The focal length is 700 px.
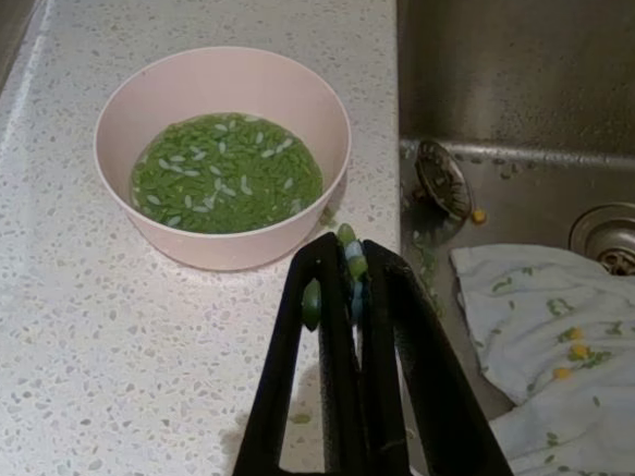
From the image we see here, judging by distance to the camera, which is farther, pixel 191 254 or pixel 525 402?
pixel 525 402

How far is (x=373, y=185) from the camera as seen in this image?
38.2cm

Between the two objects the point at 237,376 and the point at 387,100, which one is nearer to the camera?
the point at 237,376

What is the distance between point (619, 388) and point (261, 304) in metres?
0.34

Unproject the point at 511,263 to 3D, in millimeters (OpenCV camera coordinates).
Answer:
(165, 22, 614)

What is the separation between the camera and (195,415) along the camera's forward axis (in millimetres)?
301

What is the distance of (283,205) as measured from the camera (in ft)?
1.17

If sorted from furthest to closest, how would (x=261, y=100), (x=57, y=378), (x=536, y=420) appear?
(x=536, y=420), (x=261, y=100), (x=57, y=378)

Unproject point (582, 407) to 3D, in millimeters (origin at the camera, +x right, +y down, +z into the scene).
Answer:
(198, 128, 532)

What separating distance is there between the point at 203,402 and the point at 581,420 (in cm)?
33.8

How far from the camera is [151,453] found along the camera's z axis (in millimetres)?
290

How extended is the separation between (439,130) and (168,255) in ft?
1.31

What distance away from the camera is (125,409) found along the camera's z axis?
0.30 meters

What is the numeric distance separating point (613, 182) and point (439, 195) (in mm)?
169

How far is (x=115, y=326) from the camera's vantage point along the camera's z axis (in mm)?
325

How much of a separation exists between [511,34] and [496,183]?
5.43 inches

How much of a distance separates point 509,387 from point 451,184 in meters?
0.20

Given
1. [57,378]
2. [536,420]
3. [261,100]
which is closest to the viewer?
[57,378]

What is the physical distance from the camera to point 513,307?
0.58m

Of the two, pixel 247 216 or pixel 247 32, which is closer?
pixel 247 216

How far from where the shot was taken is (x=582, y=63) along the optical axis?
0.61 m

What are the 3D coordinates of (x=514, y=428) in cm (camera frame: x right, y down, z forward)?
(14.5, 14.1, 52.1)

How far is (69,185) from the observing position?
0.37m
